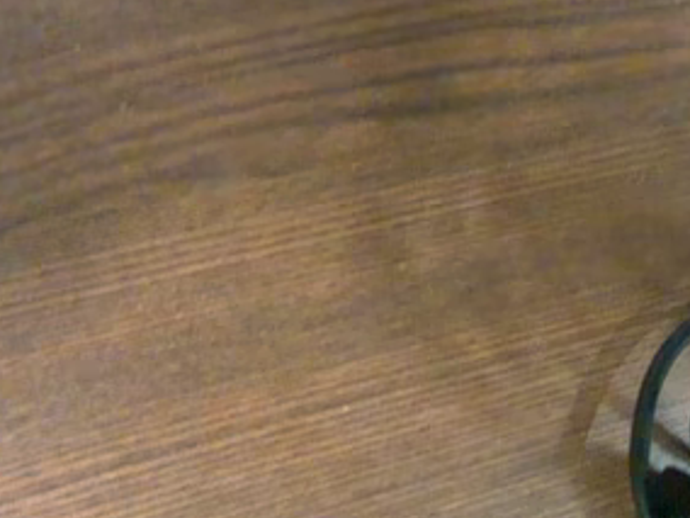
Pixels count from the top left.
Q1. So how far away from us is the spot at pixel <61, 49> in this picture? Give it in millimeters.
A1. 222 millimetres or so.

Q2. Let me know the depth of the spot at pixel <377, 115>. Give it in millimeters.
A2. 224 millimetres.

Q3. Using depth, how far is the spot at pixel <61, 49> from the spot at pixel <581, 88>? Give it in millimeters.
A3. 139 millimetres

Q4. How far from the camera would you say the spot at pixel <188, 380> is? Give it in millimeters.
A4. It's roughly 212 millimetres from the lens.

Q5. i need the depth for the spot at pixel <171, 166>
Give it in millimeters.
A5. About 219 millimetres from the camera.

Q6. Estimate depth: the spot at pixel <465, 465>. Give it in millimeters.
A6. It's 212 millimetres away.

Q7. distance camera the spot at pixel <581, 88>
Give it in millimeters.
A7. Close to 228 millimetres.

